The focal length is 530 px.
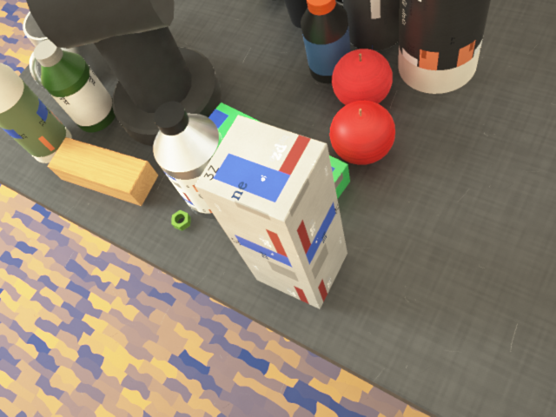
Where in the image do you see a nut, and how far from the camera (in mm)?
(178, 216), 609 mm

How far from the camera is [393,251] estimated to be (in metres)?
0.550

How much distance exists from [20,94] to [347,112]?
1.218ft

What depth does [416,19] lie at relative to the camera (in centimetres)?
54.1

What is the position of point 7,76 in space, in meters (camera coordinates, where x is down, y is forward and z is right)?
(-0.147, 0.580, -0.303)

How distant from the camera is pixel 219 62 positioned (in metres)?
0.710

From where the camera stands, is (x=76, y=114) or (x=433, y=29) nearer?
(x=433, y=29)

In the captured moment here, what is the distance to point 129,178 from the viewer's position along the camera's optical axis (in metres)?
0.609

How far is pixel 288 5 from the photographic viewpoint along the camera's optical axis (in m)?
0.678

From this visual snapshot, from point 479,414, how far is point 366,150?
26.5 cm

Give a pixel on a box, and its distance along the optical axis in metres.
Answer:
[278,207], 0.358 metres

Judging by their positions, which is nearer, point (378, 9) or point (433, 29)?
point (433, 29)

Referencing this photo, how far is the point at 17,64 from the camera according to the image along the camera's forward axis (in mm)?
1796

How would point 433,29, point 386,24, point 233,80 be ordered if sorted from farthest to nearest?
point 233,80 → point 386,24 → point 433,29

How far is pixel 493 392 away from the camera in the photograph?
1.565 feet

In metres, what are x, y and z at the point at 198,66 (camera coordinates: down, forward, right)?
(-0.179, 0.667, -0.100)

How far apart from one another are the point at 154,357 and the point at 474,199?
917mm

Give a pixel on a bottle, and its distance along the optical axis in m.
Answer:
(9, 102), 0.587 m

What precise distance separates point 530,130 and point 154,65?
1.347 ft

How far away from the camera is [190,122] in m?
0.501
